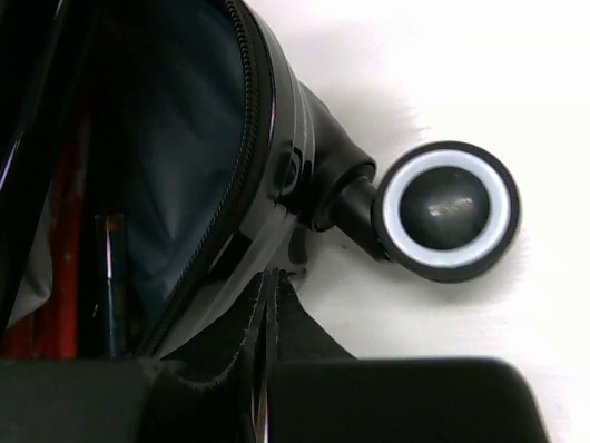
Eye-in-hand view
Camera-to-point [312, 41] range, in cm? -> Maybe 25.2 cm.
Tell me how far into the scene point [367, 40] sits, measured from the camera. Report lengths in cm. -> Roughly 23.7 cm.
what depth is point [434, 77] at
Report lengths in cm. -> The camera is 21.9 cm from point [434, 77].
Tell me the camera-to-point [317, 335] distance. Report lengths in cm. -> Roughly 9.0 cm.
